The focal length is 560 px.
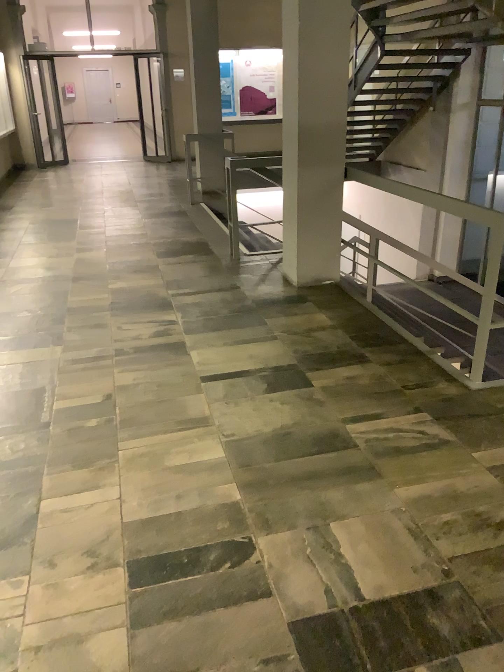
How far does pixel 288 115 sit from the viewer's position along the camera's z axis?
4012mm

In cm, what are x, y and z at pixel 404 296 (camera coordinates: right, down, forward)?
(102, -21, 371)

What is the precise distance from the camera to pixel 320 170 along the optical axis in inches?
164

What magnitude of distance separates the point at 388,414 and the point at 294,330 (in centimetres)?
111

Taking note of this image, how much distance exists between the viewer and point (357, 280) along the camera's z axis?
14.0 feet

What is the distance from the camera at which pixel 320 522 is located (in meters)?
2.03

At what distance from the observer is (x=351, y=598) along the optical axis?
172 centimetres

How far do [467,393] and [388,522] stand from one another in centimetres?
109

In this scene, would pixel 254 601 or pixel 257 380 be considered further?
pixel 257 380

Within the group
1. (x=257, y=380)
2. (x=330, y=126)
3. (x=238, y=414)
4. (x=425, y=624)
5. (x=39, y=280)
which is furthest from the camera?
(x=39, y=280)

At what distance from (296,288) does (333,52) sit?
67.0 inches

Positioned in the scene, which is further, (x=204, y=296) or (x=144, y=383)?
(x=204, y=296)

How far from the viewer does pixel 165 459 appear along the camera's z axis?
2.41 meters

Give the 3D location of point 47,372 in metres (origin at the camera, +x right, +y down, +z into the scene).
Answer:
(-1.16, 0.25, 3.18)

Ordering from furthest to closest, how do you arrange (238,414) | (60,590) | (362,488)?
1. (238,414)
2. (362,488)
3. (60,590)

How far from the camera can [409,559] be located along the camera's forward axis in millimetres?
1856

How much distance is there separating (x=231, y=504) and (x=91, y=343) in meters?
1.77

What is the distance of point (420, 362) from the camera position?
3178 mm

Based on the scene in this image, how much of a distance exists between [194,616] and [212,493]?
0.56 m

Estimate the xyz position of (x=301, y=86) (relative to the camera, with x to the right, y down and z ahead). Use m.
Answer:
(0.35, -1.68, 3.89)

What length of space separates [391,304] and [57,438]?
229cm

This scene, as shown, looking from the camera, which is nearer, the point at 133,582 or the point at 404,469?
the point at 133,582

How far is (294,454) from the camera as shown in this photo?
243cm
